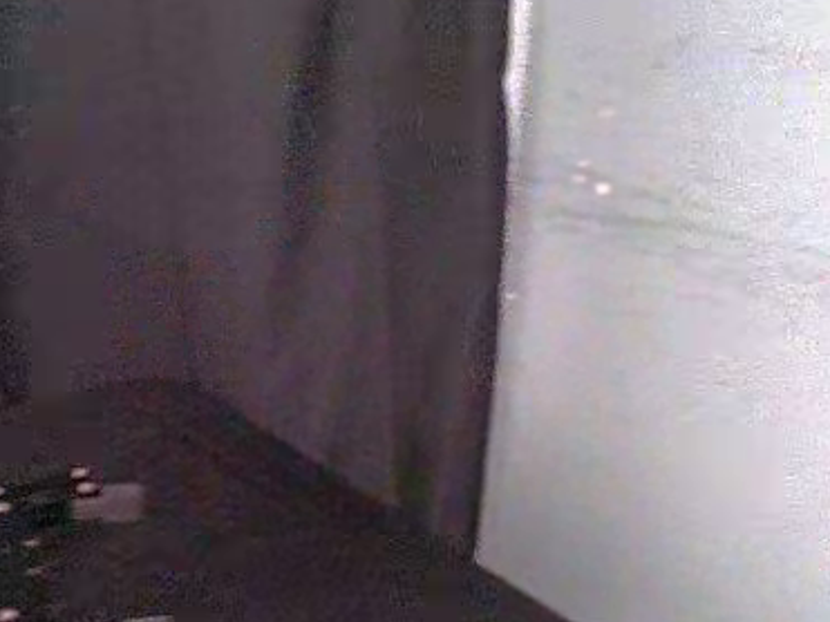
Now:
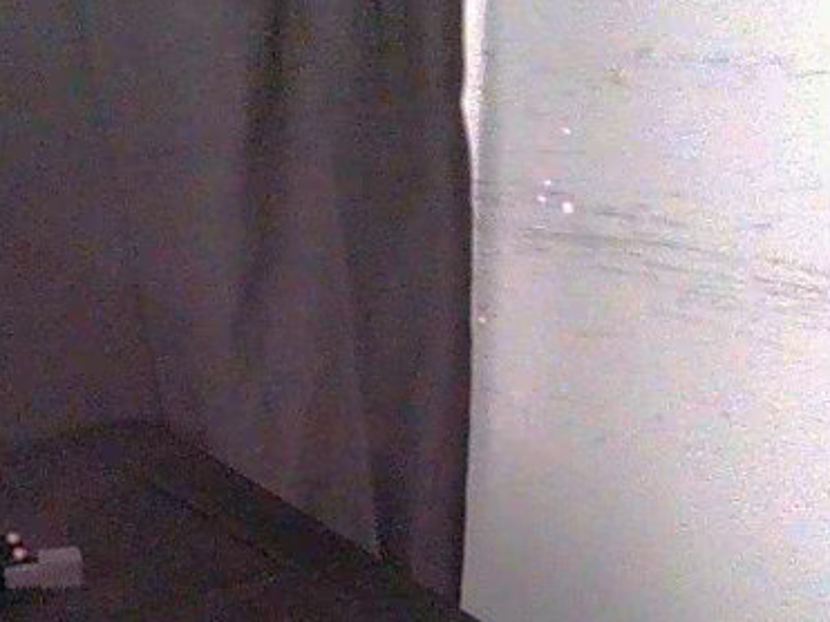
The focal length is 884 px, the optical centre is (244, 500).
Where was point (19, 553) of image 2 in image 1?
[84, 487]
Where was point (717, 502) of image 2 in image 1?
[732, 481]
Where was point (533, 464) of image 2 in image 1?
[554, 439]
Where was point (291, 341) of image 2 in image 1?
[325, 309]
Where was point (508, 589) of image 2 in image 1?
[523, 561]
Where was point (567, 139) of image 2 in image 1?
[606, 122]
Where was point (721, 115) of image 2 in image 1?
[760, 103]
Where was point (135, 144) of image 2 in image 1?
[184, 109]
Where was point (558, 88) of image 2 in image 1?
[600, 71]
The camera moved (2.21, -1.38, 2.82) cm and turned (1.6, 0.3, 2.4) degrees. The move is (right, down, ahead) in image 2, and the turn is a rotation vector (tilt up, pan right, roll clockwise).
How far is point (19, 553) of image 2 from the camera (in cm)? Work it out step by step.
Match in image 1: (84, 487)
Lens distortion: small
Corrected for the turn = (84, 487) rotated by (-1.6, -0.3, -2.4) degrees = (79, 518)
Parallax in x = 79 − 19 = 60 px
Pixels from centre = 79 − 244 = -165 px
Depth = (focal length × move right − pixels from centre × move ahead) ÷ parallax = (884 × 2.21 − (-165) × 2.82) ÷ 60 = (1953.64 − (-465.3)) ÷ 60 = 2418.94 ÷ 60 = 40.3 cm
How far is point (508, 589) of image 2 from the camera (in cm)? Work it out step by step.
Match in image 1: (523, 561)
Lens distortion: small
Corrected for the turn = (523, 561) rotated by (-1.6, -0.3, -2.4) degrees = (521, 574)
Parallax in y = 574 − 589 = -15 px
Pixels from centre = 574 − 500 = 74 px
Depth = (focal length × move down − pixels from centre × move ahead) ÷ parallax = (884 × (-1.38) − 74 × 2.82) ÷ (-15) = (-1219.92 − 208.68) ÷ (-15) = -1428.6 ÷ (-15) = 95.2 cm
